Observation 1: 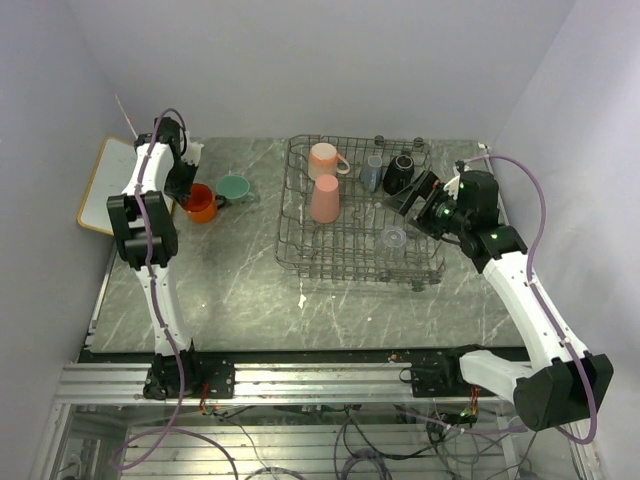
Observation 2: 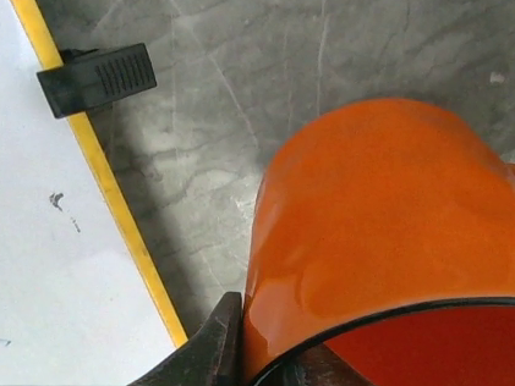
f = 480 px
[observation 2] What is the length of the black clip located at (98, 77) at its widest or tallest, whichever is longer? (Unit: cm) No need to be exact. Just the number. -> 3
